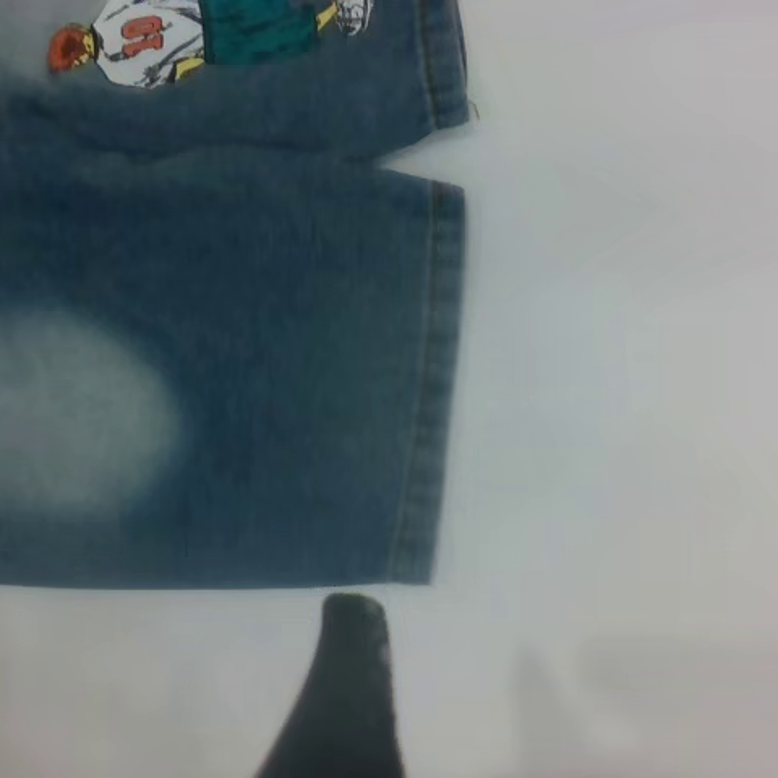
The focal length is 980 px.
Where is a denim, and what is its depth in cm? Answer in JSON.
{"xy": [99, 333], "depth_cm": 47.8}
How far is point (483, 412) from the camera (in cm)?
43.6
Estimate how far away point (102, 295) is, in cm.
48.1
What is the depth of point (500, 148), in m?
0.46
